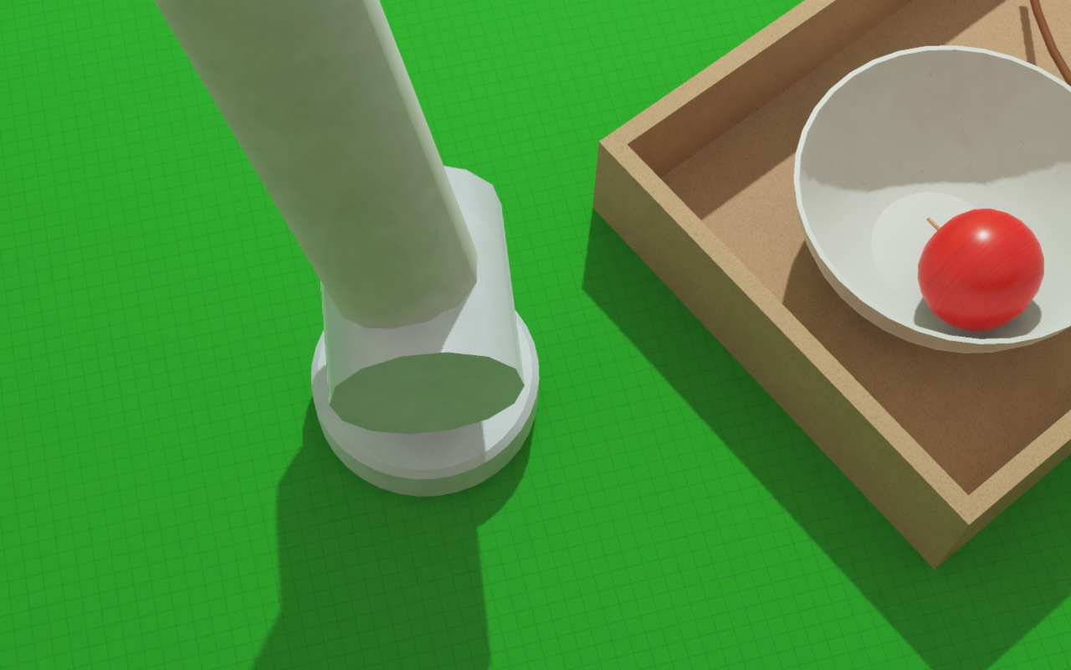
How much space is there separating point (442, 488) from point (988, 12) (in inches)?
19.40

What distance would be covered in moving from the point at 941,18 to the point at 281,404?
1.651ft

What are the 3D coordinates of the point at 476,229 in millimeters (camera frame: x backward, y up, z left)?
(-827, 54, 30)

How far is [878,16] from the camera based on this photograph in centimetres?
106.3

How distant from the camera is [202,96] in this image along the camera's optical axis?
1.044 m

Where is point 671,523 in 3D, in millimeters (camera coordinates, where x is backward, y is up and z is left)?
(-924, -107, -77)

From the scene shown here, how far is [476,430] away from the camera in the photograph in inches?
35.77

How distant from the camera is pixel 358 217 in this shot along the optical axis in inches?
27.24

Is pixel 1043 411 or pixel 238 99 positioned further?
pixel 1043 411

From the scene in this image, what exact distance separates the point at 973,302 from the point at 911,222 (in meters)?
0.099

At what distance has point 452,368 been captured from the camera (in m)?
0.800

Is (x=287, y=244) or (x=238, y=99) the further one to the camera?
(x=287, y=244)

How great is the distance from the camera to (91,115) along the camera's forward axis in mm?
1037

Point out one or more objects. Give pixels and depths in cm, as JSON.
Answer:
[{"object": "bowl", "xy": [939, 168], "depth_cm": 101.7}]

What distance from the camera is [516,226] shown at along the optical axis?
3.303 feet

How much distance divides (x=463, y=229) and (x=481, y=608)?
234 millimetres

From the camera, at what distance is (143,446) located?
0.938m
